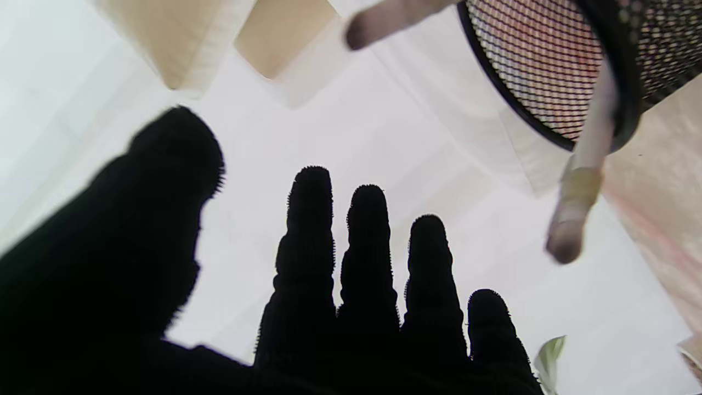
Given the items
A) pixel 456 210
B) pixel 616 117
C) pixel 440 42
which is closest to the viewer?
pixel 616 117

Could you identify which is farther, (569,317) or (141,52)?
(569,317)

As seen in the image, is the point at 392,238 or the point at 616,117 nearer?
the point at 616,117

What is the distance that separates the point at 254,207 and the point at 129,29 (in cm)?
26.7

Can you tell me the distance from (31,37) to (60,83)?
6.4 centimetres

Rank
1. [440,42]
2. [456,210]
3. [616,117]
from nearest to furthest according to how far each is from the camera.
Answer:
[616,117]
[440,42]
[456,210]

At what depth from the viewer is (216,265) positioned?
425mm

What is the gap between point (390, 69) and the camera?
0.373 m

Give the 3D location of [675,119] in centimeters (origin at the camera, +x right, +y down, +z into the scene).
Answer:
(22.1, -5.7, 20.2)

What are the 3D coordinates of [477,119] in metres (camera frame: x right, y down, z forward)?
(0.157, -0.106, 0.384)

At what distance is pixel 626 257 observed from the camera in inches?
15.63

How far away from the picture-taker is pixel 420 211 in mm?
414

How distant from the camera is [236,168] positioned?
0.399 m

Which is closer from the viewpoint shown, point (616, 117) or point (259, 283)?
point (616, 117)

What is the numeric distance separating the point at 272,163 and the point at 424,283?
1.063ft

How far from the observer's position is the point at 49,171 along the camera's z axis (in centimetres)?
40.1

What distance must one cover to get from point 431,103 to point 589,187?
1.046 feet

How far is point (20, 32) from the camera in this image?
36.9 cm

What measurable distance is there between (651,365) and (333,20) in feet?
2.123

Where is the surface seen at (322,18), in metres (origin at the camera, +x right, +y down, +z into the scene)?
(-0.040, -0.223, 0.364)

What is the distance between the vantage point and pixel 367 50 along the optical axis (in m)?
0.369

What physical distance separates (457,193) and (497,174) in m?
0.058

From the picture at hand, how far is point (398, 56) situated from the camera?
0.369m
